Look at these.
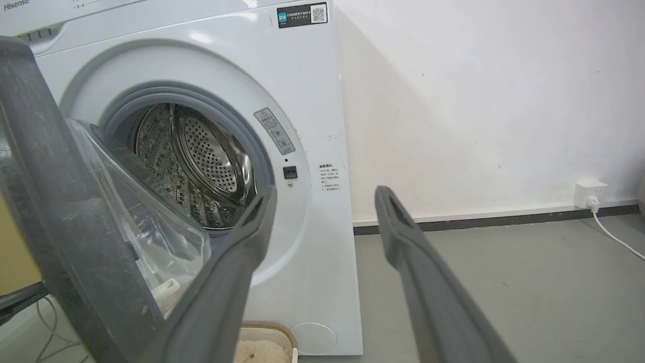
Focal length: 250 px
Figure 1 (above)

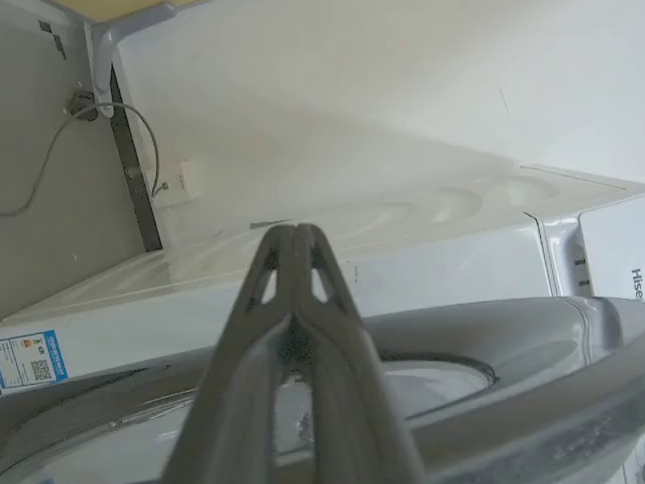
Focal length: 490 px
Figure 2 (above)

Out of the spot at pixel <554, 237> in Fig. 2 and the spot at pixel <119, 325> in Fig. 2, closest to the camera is the spot at pixel <554, 237> in Fig. 2.
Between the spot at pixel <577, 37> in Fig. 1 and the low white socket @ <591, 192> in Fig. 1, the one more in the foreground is the spot at pixel <577, 37> in Fig. 1.
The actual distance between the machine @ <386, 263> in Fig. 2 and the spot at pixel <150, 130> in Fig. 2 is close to 0.76 m.
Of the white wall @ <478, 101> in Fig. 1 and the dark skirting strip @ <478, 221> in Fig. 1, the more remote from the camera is the dark skirting strip.
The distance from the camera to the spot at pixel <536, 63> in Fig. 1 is 0.74 m.
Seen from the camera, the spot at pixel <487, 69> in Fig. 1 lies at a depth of 0.76 m.
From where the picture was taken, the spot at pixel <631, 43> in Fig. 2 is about 0.86 m away.
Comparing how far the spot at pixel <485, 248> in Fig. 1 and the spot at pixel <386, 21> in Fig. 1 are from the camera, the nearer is the spot at pixel <386, 21> in Fig. 1.
